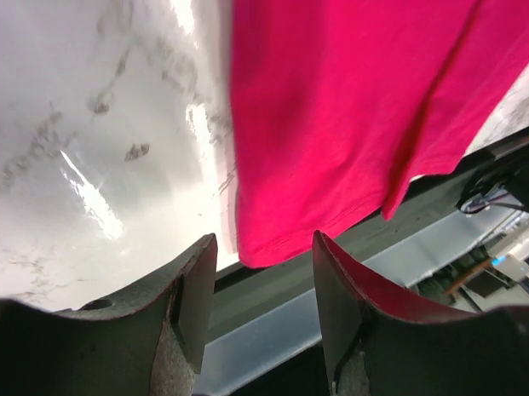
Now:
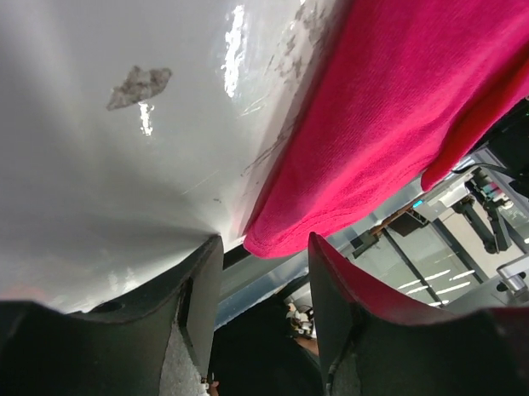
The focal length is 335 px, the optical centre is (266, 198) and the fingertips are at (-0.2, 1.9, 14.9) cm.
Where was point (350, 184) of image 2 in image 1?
[302, 209]
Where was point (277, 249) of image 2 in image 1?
[259, 258]
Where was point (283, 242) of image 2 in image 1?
[261, 252]
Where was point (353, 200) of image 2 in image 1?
[312, 223]
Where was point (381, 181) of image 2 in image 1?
[325, 208]
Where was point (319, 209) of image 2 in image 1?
[286, 228]
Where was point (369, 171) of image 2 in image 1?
[312, 199]
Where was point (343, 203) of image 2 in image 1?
[305, 225]
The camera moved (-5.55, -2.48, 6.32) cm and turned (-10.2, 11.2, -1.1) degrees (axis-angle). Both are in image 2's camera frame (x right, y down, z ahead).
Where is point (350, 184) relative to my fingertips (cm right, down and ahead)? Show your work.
Same point in image 1: (302, 209)
Lens distortion: small
Corrected for the turn = (302, 209) rotated by (10.2, -11.2, 1.1) degrees = (237, 149)
Shift in x = 237 - 350 = -113 px
Pixels from centre = 237 - 266 = -29 px
Depth = (focal length * move right - pixels from centre * move ahead) / shift = (335 * (-5.55) - (-29) * 6.32) / (-113) = (-1859.25 - (-183.28)) / (-113) = -1675.97 / (-113) = 14.8 cm
Right of the camera = (x - centre x) * depth / focal length = (350 - 266) * 14.8 / 335 = 3.7 cm
Down from the camera = (y - centre y) * depth / focal length = (184 - 198) * 14.8 / 335 = -0.6 cm
Offset = (right, down, depth) - fingertips = (3.7, -0.6, 14.8) - (-0.2, 1.9, 14.9) = (3.9, -2.5, -0.1) cm
Would the fingertips close on that exact spot? no
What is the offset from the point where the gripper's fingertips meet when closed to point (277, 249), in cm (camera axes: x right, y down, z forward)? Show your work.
Same point in image 1: (259, 258)
Lens distortion: small
Corrected for the turn = (259, 258) rotated by (10.2, -11.2, 1.1) degrees = (192, 197)
Shift in x = 192 - 277 = -85 px
Pixels from centre = 192 - 266 = -74 px
Depth = (focal length * move right - pixels from centre * move ahead) / shift = (335 * (-5.55) - (-74) * 6.32) / (-85) = (-1859.25 - (-467.68)) / (-85) = -1391.57 / (-85) = 16.4 cm
Right of the camera = (x - centre x) * depth / focal length = (277 - 266) * 16.4 / 335 = 0.5 cm
Down from the camera = (y - centre y) * depth / focal length = (249 - 198) * 16.4 / 335 = 2.5 cm
Offset = (right, down, depth) - fingertips = (0.5, 2.5, 16.4) - (-0.2, 1.9, 14.9) = (0.7, 0.6, 1.5) cm
Would the fingertips close on that exact spot? maybe
